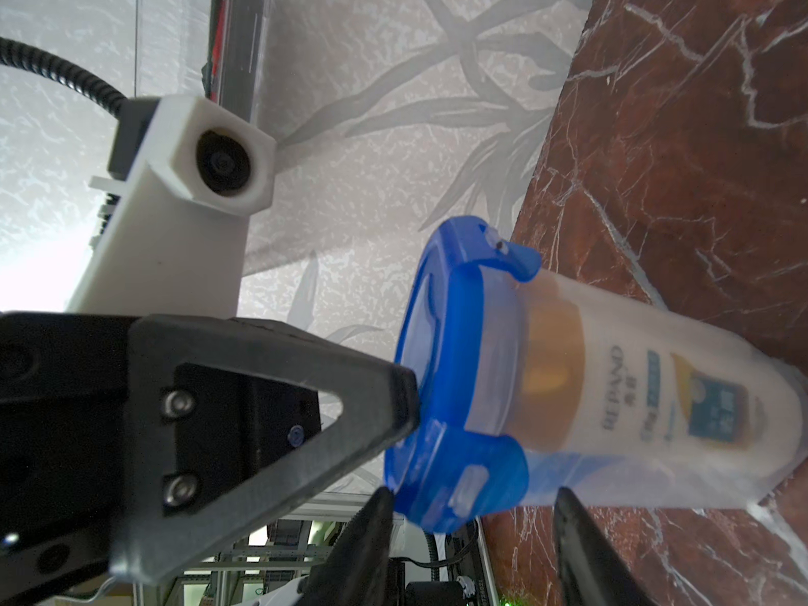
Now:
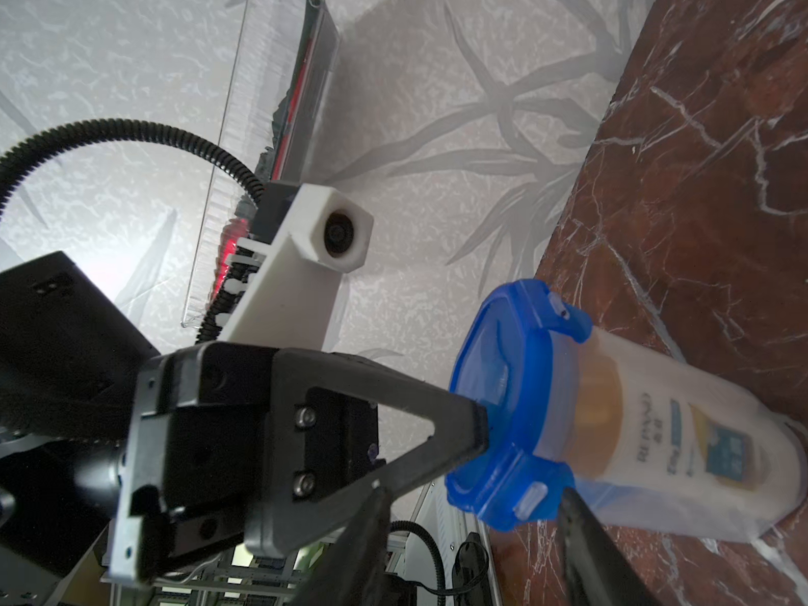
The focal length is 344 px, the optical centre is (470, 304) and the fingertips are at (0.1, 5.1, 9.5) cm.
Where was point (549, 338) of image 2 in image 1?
[480, 276]
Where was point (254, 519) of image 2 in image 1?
[119, 540]
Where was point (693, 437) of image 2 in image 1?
[674, 394]
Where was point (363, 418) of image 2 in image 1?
[276, 397]
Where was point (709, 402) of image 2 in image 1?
[696, 351]
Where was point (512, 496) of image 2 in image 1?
[443, 486]
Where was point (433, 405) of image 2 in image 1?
[340, 376]
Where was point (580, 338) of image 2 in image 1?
[523, 276]
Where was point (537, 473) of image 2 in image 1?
[473, 454]
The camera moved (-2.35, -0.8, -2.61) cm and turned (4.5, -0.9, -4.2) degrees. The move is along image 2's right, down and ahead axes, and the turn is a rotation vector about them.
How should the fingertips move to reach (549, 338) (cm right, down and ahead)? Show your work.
Match in image 1: (480, 276)
Lens distortion: small
Without the rotation = (480, 276) rotated by (-4.5, 0.9, 4.2) degrees = (486, 304)
Disparity in x = 486 - 549 = -63 px
Pixels from centre = 486 - 470 = 16 px
Depth = (focal length · move right - pixels from centre · move ahead) / disparity = (344 · (-2.35) - 16 · (-2.61)) / (-63) = (-808.4 - (-41.76)) / (-63) = -766.64 / (-63) = 12.2 cm
Right of the camera = (x - centre x) · depth / focal length = (549 - 470) · 12.2 / 344 = 2.8 cm
Down from the camera = (y - centre y) · depth / focal length = (338 - 304) · 12.2 / 344 = 1.2 cm
Offset = (right, down, depth) - fingertips = (2.8, 1.2, 12.2) - (0.1, 5.1, 9.5) = (2.7, -3.9, 2.7) cm
Between the fingers? no
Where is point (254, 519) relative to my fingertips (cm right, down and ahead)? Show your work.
Match in image 1: (119, 540)
Lens distortion: small
Without the rotation = (119, 540) rotated by (-4.5, 0.9, 4.2) degrees = (93, 550)
Disparity in x = 93 - 254 = -161 px
Pixels from centre = 93 - 470 = -377 px
Depth = (focal length · move right - pixels from centre · move ahead) / disparity = (344 · (-2.35) - (-377) · (-2.61)) / (-161) = (-808.4 - 983.97) / (-161) = -1792.37 / (-161) = 11.1 cm
Right of the camera ≈ -7.0 cm
Down from the camera ≈ 6.5 cm
Offset = (right, down, depth) - fingertips = (-7.0, 6.5, 11.1) - (0.1, 5.1, 9.5) = (-7.1, 1.4, 1.6) cm
Between the fingers? no
